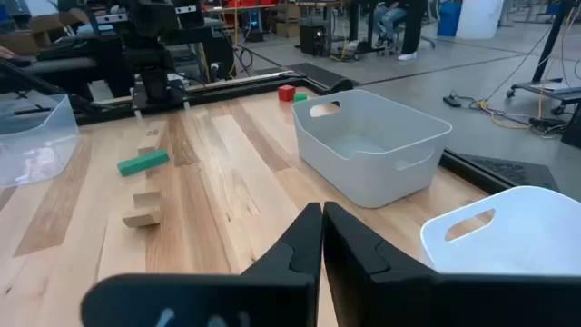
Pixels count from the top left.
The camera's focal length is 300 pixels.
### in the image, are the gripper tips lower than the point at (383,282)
No.

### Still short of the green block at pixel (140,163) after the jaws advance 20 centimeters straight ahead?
Yes.

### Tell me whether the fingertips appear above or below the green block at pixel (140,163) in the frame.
Below.

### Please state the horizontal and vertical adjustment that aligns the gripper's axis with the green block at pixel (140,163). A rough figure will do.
25 centimeters left; 10 centimeters down.

